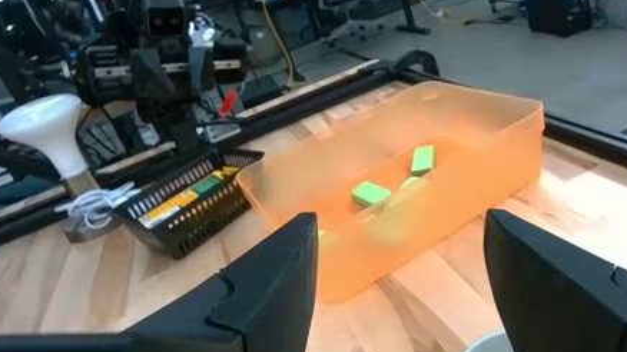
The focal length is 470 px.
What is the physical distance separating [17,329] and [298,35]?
3.91 m

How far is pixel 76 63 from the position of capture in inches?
23.20

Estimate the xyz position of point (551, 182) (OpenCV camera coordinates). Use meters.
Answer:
(0.214, 0.006, 0.402)

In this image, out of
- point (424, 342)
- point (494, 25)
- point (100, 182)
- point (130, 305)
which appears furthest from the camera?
point (494, 25)

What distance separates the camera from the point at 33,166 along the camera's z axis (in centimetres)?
70.6

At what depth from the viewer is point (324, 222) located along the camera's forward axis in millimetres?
480

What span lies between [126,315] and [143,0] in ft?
1.16

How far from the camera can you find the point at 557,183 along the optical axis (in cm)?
39.9

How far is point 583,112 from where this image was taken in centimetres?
216.9

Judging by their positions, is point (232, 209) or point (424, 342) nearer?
point (424, 342)

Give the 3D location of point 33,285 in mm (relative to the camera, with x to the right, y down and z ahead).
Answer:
(-317, 124, 576)

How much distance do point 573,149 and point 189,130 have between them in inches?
21.13

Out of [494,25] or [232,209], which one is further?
[494,25]

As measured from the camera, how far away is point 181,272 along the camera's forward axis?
0.49 metres

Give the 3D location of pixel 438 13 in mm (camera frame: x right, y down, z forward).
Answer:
(1300, -1684, 4708)

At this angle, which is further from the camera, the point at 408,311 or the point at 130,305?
the point at 130,305

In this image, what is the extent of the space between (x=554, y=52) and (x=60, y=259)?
318.9 centimetres

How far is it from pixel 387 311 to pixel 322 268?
0.06 metres

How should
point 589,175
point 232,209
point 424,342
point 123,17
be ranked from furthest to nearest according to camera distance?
1. point 123,17
2. point 232,209
3. point 589,175
4. point 424,342

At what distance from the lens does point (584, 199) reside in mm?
367

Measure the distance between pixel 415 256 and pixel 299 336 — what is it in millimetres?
307

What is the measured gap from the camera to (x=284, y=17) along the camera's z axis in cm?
400.6

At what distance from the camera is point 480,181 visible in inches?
15.01
